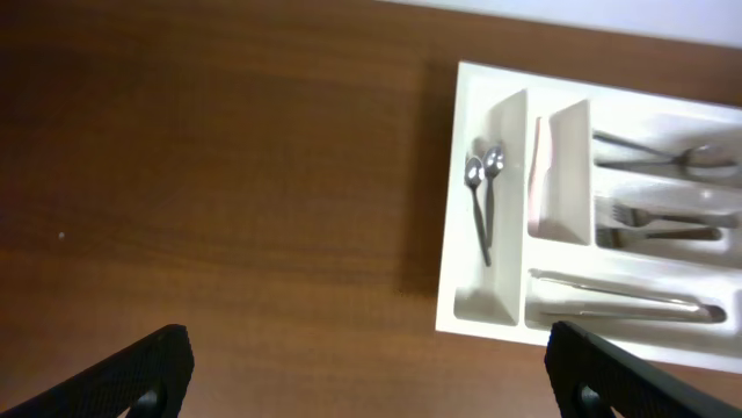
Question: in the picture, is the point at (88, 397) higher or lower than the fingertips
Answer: lower

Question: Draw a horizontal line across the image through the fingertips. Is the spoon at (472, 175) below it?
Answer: no

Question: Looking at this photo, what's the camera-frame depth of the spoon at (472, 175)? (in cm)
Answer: 48.1 centimeters

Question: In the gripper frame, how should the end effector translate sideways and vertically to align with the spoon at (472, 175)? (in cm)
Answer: right: 12.7 centimeters and down: 10.1 centimeters

